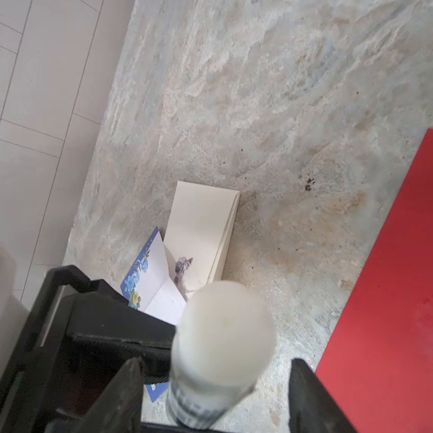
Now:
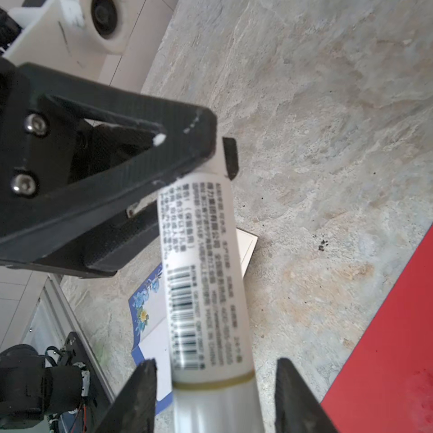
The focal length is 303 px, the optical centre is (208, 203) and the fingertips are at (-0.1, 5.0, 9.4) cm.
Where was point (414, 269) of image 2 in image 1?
[411, 187]
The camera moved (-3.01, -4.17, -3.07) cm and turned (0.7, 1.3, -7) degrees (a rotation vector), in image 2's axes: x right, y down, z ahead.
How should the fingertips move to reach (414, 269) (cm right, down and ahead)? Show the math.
Same point in image 1: (411, 187)
Lens distortion: small, but non-square pixels can throw off triangulation
Estimated depth ≈ 24.9 cm
Right of the camera ≈ 17.0 cm
Down from the camera ≈ 5.0 cm
Offset = (right, down, depth) − fingertips = (17.0, 5.0, 24.9) − (-0.1, 5.0, 9.4) = (17.1, 0.0, 15.5) cm
Would the fingertips close on that exact spot? no
